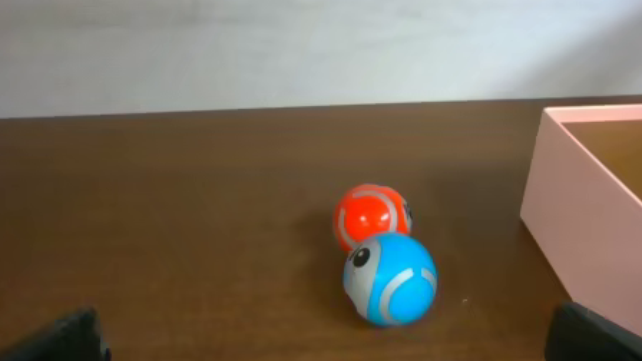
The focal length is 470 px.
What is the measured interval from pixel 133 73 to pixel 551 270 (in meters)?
0.53

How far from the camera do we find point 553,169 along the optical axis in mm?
328

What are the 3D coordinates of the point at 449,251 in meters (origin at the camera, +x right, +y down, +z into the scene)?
(0.101, 0.056, 0.368)

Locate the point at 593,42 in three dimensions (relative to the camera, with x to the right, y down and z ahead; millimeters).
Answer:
(352, -179, 583)

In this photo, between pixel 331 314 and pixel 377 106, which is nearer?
pixel 331 314

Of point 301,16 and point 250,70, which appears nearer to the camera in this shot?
point 301,16

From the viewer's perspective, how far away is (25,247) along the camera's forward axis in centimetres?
39.4

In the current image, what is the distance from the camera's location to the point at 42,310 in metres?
0.33

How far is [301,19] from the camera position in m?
0.57

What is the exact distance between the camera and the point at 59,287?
1.155 ft

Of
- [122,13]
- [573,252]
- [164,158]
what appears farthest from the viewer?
[122,13]

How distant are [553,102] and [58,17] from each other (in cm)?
64.1

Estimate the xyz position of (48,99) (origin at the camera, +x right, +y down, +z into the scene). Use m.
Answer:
(-0.363, -0.108, 0.620)

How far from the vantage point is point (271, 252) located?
37.5 cm

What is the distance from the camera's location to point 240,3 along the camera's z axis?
1.828 feet

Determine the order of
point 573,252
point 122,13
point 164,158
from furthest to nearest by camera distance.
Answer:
point 122,13
point 164,158
point 573,252

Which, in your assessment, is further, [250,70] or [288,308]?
[250,70]

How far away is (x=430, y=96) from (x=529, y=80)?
0.13 metres

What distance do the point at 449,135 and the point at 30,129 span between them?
52.3cm

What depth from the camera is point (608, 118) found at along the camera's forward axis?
34.3 cm

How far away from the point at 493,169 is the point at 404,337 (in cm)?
23.7

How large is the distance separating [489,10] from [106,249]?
19.65 inches

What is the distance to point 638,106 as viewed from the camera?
0.34 metres
